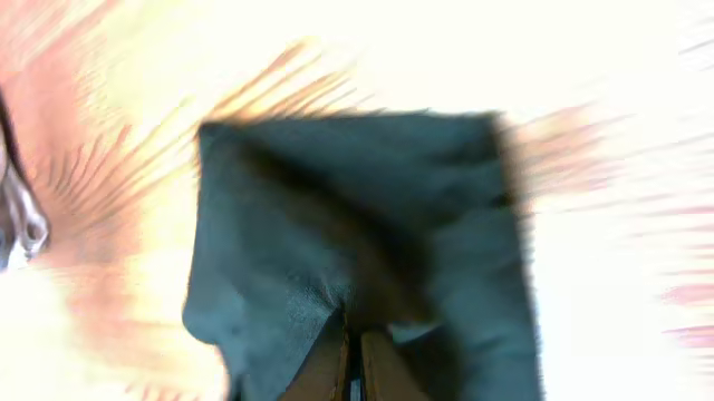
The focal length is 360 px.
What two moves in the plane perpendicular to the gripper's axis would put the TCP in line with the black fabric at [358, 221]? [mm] 2 millimetres right / 28 millimetres down
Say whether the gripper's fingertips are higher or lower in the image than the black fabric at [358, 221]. lower
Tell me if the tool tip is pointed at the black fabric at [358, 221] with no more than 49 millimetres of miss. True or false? true
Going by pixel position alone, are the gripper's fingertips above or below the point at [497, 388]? above
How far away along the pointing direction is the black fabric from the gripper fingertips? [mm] approximately 114 millimetres
